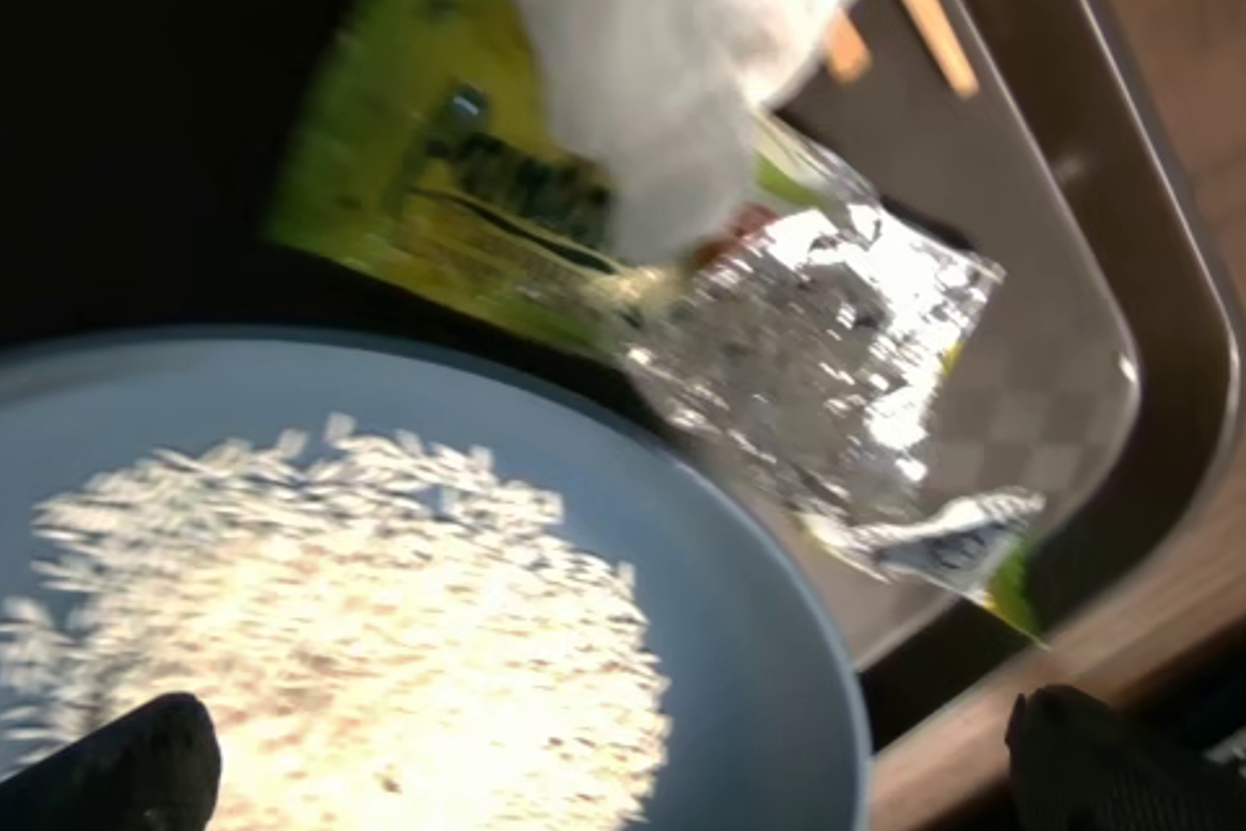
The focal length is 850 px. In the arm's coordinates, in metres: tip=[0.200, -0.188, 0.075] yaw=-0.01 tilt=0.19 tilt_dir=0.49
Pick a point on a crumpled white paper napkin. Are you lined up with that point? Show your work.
Crumpled white paper napkin: pixel (663, 71)
Spot straight below the gripper: (549, 478)
Error right in the picture ~ 0.016 m
Error up in the picture ~ 0.071 m
Picture right, in the arm's axes = (cos(yaw), sin(yaw)) = (cos(-0.01), sin(-0.01)) = (1.000, -0.010)
Picture up, in the arm's axes = (-sin(yaw), cos(yaw)) = (0.010, 1.000)
Move = error right * picture right + error up * picture up = 0.016 * (1.000, -0.010) + 0.071 * (0.010, 1.000) = (0.017, 0.071) m
Goal = tip + move = (0.200, -0.188) + (0.017, 0.071) = (0.217, -0.117) m
Length of the move = sqrt(0.017**2 + 0.071**2) = 0.073 m
Lined up (within 0.02 m)? 0.073 >= 0.02, so no
